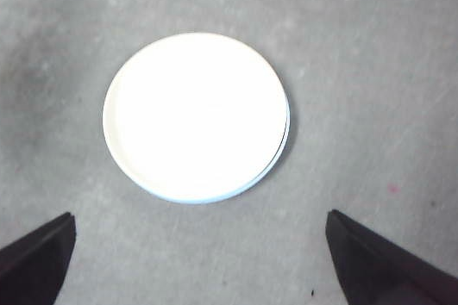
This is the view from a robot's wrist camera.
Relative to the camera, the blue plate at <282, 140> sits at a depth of 41 cm.
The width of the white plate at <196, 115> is 21 cm.
